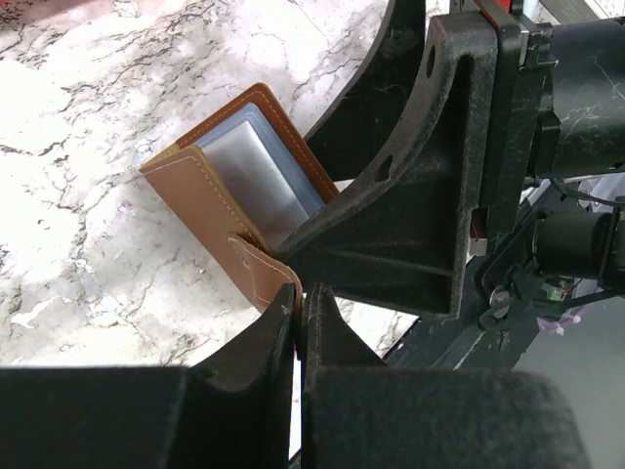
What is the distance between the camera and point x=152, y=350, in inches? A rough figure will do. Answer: It's roughly 9 in from the lens.
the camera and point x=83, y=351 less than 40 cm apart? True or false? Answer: True.
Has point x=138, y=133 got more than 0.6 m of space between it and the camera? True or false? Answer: False.
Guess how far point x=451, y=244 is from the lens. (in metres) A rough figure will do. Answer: 0.14 m.
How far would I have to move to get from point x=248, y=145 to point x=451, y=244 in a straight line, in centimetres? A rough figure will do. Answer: I'd say 11 cm.
